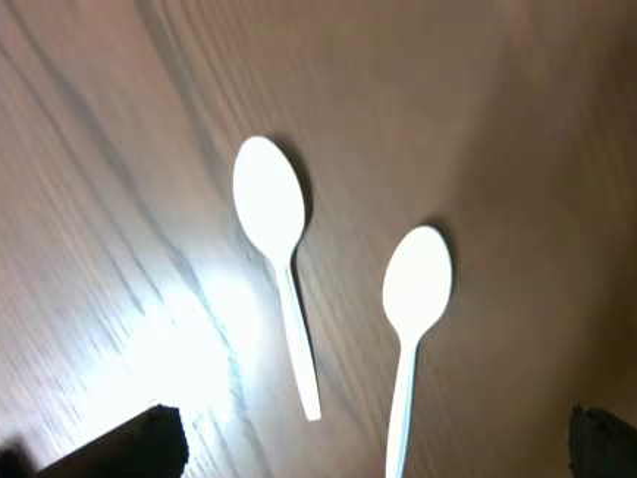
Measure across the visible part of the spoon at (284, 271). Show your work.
Actual size ~ 17.2 cm
Endpoints: (254, 136), (317, 419)
Size in the image = sqrt((317 - 254)**2 + (419 - 136)**2) = 290 px
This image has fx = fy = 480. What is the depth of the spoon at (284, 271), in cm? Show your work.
Distance = focal length * actual size / size in the image = 480 * 17.2 / 290 = 28.5 cm
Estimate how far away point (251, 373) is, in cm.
28.9
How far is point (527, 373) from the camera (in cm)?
29.2
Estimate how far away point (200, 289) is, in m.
0.282
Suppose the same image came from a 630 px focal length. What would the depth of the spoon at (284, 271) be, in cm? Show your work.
Distance = focal length * actual size / size in the image = 630 * 17.2 / 290 = 37.4 cm
